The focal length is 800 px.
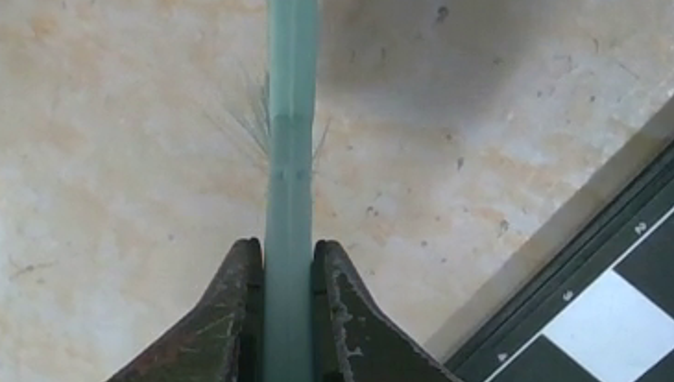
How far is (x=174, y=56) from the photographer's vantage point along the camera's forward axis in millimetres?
320

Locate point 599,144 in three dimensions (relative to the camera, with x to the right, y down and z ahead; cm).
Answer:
(9.3, -1.7, 28.6)

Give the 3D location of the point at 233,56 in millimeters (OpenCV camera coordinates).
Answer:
(-41, -54, 313)

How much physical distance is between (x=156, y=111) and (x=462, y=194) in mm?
131

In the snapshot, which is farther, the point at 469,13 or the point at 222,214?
the point at 222,214

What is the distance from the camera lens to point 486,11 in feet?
0.922

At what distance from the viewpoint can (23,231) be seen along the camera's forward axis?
0.373m

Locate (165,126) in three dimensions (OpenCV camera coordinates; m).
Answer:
(-0.072, -0.027, 0.333)

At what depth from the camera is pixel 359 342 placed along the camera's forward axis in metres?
0.098

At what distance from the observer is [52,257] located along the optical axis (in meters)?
0.374

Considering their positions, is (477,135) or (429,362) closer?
(429,362)

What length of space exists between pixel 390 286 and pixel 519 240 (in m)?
0.056

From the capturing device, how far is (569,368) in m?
0.297

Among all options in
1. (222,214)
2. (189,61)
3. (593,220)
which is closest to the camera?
(593,220)

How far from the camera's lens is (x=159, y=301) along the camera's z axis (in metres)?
0.365

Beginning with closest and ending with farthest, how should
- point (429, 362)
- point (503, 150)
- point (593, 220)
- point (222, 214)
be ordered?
point (429, 362) → point (593, 220) → point (503, 150) → point (222, 214)

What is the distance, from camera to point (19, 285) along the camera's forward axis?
386mm

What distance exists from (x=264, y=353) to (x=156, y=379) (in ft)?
0.046

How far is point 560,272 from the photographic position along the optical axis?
0.936 feet

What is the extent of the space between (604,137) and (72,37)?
0.216 metres

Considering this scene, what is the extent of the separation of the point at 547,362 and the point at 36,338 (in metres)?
0.246

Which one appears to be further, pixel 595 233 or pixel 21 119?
pixel 21 119

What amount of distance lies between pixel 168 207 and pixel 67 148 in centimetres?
5.4
